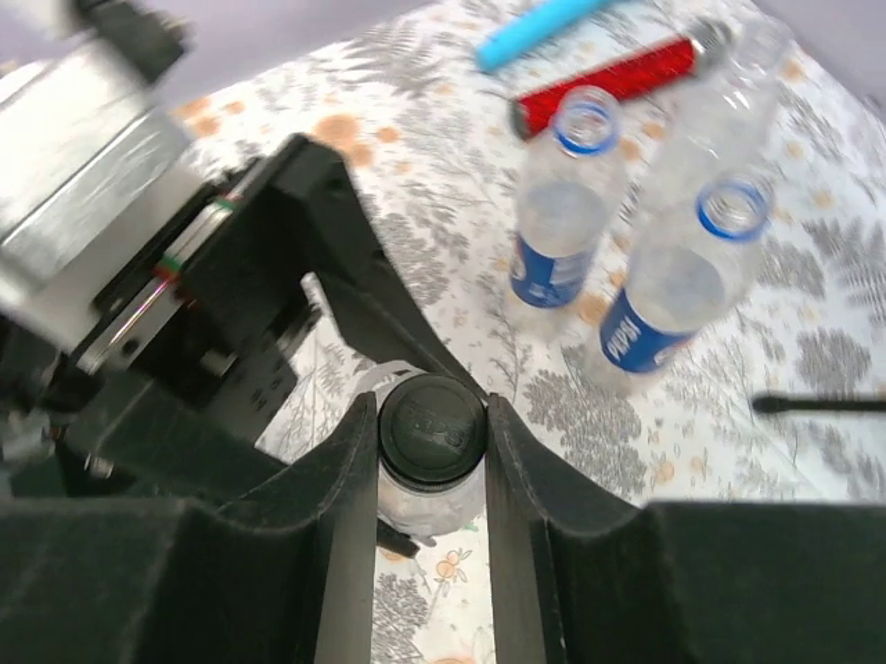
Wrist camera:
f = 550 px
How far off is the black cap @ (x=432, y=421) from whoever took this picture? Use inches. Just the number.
5.5
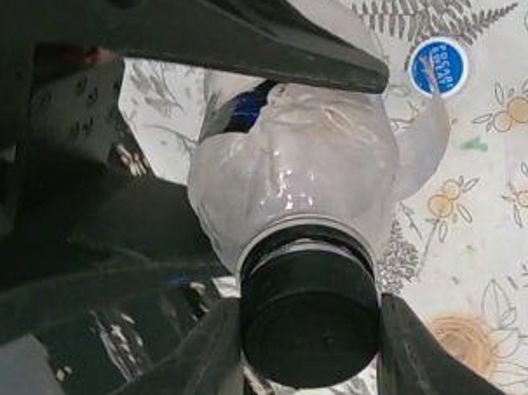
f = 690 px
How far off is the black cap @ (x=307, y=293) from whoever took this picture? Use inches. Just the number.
5.3
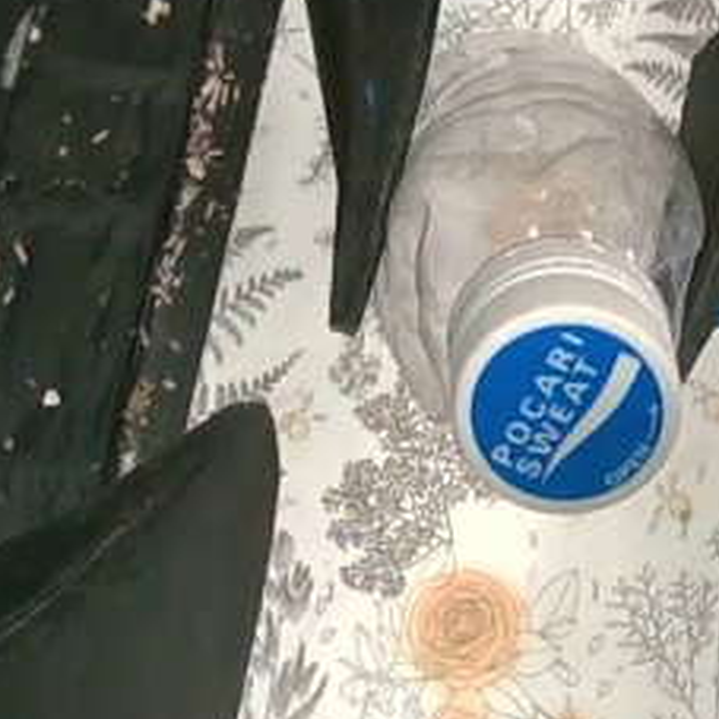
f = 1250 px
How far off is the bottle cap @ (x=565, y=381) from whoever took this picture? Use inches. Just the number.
6.1
